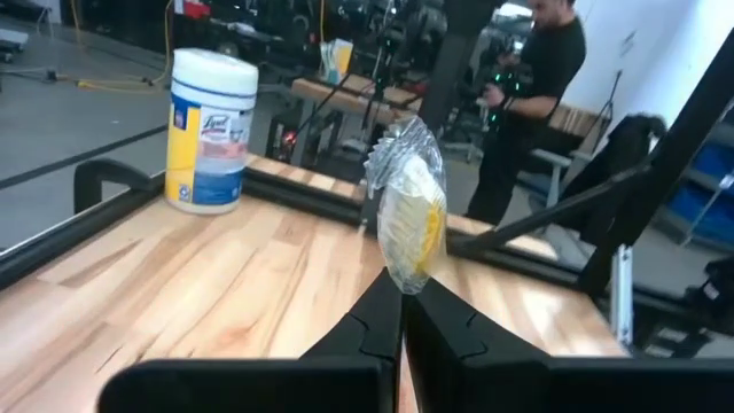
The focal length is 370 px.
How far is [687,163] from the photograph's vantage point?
21.20 inches

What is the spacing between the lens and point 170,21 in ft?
13.339

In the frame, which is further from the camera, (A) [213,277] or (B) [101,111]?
(B) [101,111]

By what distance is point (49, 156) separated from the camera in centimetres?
215.4

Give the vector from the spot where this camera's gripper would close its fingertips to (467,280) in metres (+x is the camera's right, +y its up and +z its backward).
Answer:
(0.144, -0.092, -0.473)

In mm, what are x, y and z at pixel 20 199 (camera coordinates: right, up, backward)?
(-1667, 52, -1755)

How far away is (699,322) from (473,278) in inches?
16.66

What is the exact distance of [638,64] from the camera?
4030mm

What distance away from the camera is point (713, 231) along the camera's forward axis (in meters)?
3.854

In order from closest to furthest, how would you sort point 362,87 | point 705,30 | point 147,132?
point 362,87, point 147,132, point 705,30

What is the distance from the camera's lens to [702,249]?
4.003 meters

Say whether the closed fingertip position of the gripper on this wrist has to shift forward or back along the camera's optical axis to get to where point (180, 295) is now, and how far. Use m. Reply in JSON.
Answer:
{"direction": "forward", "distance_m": 0.279}

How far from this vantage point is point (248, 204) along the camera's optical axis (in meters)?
0.602

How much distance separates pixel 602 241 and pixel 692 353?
285 millimetres

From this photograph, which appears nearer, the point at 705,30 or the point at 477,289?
the point at 477,289

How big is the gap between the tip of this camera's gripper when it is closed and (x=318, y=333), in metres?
0.315

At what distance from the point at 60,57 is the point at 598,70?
5.904 meters

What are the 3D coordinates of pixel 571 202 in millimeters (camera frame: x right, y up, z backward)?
(320, 12, -585)

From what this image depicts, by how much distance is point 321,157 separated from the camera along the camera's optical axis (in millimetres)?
2723

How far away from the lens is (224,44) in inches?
173.04

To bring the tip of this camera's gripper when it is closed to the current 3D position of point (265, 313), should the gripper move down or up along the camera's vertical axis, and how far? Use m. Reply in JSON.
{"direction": "down", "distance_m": 0.093}

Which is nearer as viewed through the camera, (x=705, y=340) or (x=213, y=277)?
(x=213, y=277)

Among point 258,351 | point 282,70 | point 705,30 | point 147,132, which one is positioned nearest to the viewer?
point 258,351

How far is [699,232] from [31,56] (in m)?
6.965

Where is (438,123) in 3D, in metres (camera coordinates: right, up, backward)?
(0.102, 0.128, -0.548)

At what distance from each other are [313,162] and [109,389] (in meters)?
2.523

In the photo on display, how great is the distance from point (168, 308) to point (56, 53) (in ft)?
16.390
